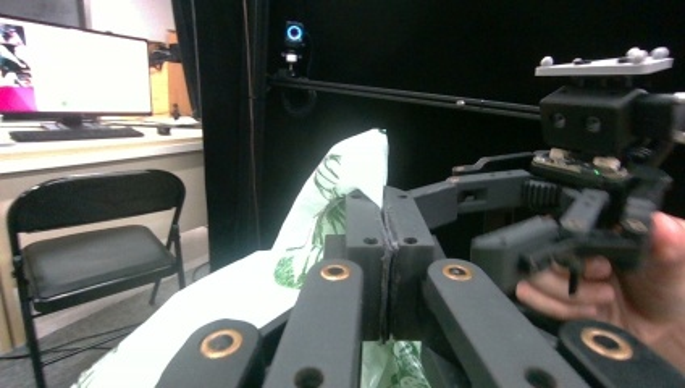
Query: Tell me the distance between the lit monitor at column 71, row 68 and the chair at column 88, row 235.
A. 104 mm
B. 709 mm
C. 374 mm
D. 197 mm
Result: B
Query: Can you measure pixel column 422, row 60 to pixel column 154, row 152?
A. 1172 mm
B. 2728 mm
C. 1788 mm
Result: A
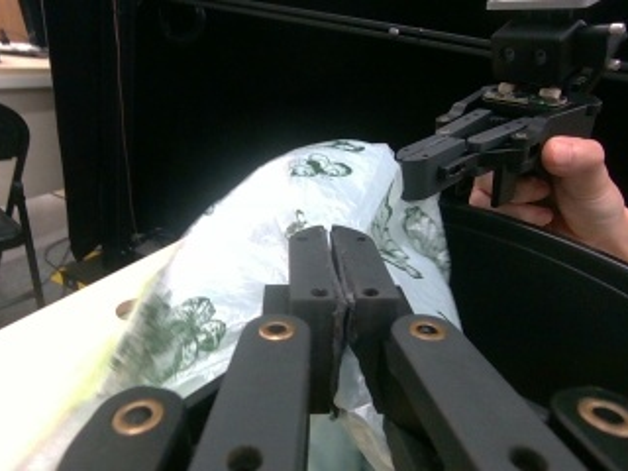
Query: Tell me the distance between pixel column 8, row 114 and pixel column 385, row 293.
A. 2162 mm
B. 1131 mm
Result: B
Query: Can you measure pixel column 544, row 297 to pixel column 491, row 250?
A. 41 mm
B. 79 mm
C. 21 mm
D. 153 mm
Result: A
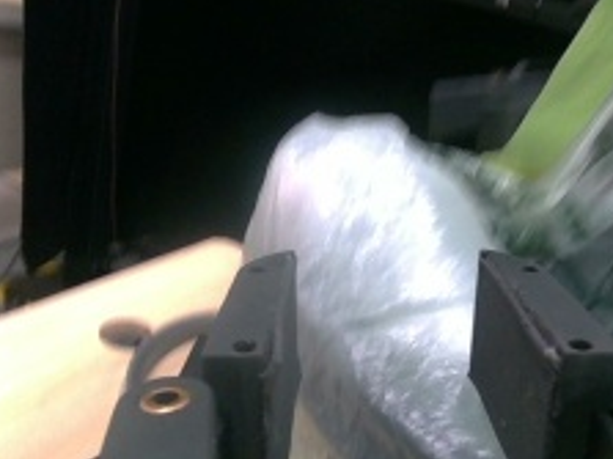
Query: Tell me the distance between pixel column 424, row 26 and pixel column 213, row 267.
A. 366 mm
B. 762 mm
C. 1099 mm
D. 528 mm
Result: B
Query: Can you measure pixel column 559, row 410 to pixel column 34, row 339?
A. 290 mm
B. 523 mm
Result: B
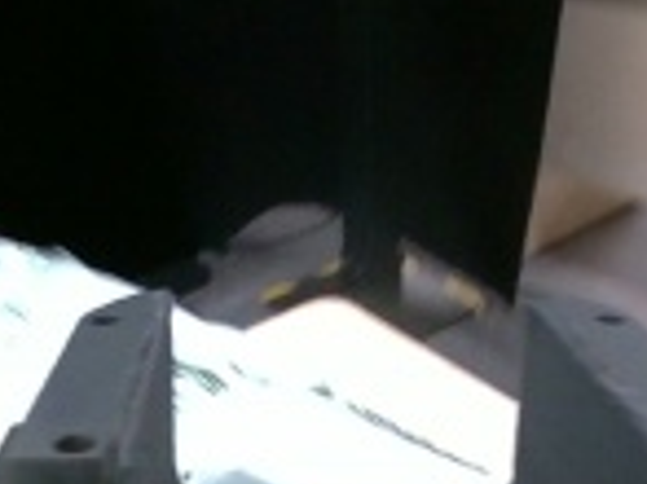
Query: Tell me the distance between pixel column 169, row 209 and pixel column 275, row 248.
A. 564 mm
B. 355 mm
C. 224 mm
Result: B
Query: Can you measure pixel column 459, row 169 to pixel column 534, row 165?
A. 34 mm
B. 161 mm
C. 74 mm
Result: B
